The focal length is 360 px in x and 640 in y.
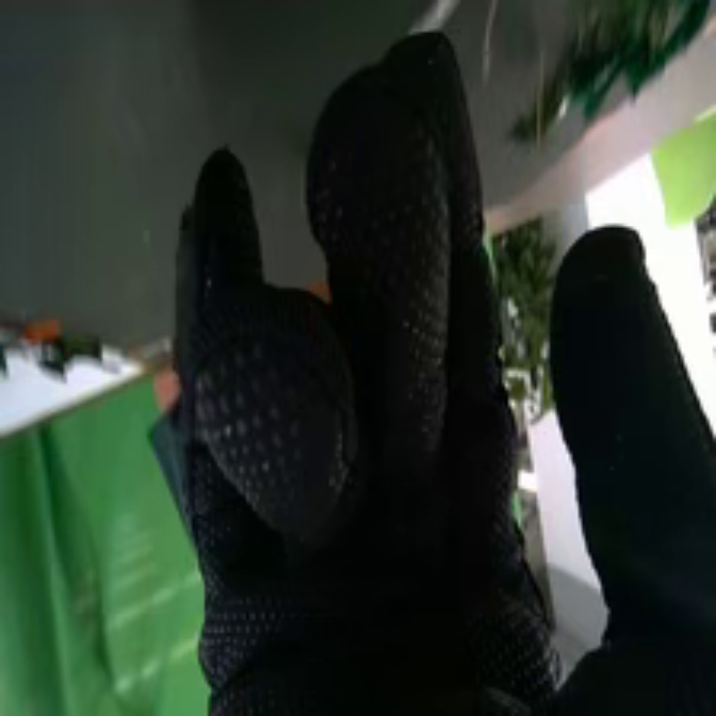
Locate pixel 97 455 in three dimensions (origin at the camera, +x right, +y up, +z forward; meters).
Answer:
(-0.899, -0.191, 1.218)

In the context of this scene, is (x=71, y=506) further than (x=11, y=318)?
Yes

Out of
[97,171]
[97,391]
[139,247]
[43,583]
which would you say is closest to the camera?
[97,171]

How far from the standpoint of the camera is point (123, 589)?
1.218 m

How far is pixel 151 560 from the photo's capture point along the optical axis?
124.4cm

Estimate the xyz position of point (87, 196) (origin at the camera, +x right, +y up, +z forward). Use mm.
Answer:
(-103, 34, 135)

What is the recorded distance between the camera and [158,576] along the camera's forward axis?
4.093ft

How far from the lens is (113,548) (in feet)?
3.992

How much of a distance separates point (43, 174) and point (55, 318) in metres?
0.117

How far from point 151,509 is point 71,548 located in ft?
0.809

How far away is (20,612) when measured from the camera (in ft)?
3.700

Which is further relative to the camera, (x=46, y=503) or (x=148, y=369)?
(x=46, y=503)

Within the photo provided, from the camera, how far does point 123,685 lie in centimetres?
119.8

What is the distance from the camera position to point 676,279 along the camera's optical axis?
2224mm

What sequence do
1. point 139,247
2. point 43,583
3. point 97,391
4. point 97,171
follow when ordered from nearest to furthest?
point 97,171, point 139,247, point 97,391, point 43,583

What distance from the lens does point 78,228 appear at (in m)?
0.149

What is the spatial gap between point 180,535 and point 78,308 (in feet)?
4.022

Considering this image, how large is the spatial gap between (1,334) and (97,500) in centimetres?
126.1

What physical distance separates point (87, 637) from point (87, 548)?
162mm

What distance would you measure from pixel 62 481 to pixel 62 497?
30 mm

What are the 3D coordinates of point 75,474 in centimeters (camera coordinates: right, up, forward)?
(-96.4, -22.6, 120.4)

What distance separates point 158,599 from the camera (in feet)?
4.083
